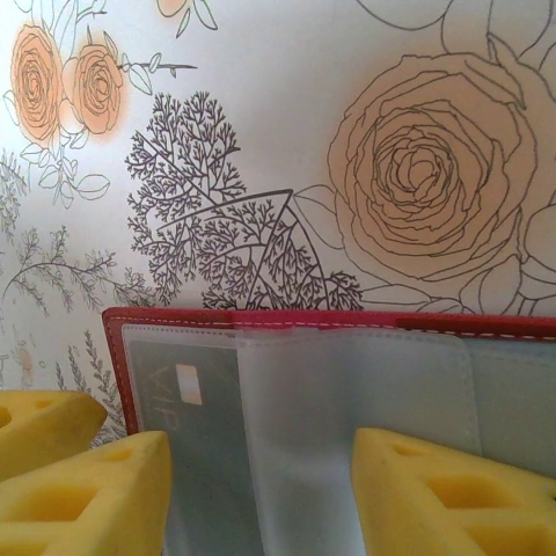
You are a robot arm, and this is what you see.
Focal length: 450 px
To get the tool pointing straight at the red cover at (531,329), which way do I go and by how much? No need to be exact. 4 cm right, then 3 cm up
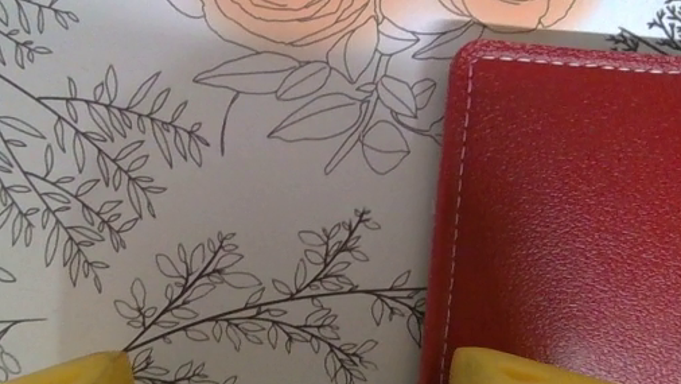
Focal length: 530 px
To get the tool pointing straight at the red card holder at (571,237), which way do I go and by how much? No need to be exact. 5 cm right, then 2 cm up
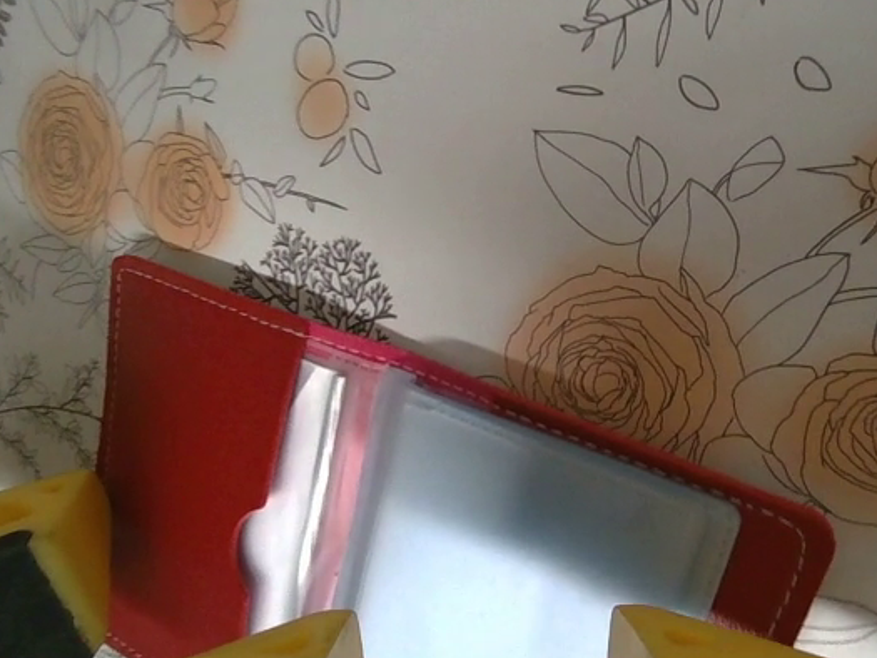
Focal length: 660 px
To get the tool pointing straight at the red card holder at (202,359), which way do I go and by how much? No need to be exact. 6 cm left, then 2 cm up
